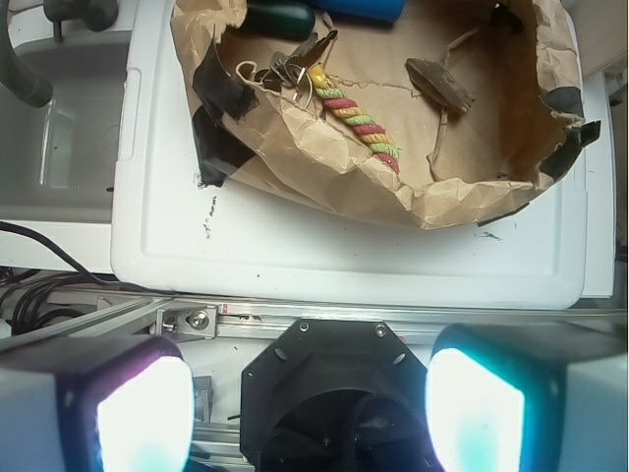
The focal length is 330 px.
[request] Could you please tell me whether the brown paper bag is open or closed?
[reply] The brown paper bag is open at the top.
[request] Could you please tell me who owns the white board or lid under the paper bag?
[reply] I'm afraid I can't tell who owns it from the photo.
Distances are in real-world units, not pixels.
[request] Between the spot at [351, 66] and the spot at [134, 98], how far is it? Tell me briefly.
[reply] The distance is about 7.7 inches.
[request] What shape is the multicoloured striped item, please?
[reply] It is a long, thin stick with a twisted, rope-like form.
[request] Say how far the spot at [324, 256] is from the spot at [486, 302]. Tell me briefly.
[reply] That's roughly 5.9 inches.
